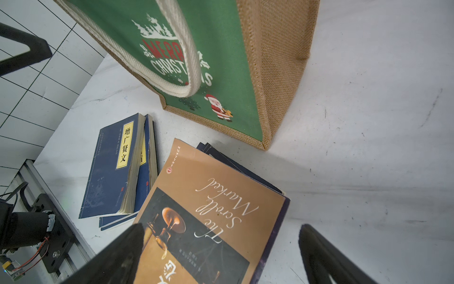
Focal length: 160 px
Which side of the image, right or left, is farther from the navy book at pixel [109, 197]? Right
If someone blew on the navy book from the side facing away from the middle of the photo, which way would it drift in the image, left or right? Right
